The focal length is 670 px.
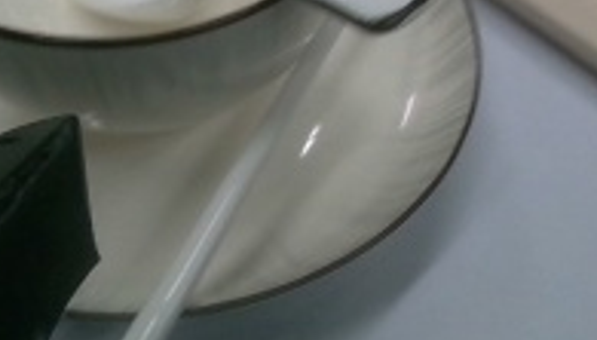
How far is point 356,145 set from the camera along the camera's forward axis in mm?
199

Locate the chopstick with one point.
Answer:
(221,206)

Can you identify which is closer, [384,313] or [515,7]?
[384,313]

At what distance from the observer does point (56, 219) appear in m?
0.085

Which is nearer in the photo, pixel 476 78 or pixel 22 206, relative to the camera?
pixel 22 206

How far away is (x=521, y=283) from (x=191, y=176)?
98mm

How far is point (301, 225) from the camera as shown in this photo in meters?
0.184

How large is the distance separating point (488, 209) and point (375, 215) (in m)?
0.047

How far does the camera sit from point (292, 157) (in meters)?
0.198

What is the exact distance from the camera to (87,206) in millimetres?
94

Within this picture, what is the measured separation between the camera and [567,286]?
19.0 centimetres

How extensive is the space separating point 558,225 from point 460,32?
65mm

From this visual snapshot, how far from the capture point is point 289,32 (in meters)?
0.150

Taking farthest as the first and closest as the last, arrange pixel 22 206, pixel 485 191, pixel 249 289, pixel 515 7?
1. pixel 515 7
2. pixel 485 191
3. pixel 249 289
4. pixel 22 206

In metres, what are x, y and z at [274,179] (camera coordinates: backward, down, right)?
(-0.194, 0.002, -0.007)

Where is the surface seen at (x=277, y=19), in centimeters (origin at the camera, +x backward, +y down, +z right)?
(-14.2, -3.3, -0.5)

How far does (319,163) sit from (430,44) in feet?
0.176

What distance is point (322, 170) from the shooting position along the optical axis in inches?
7.65
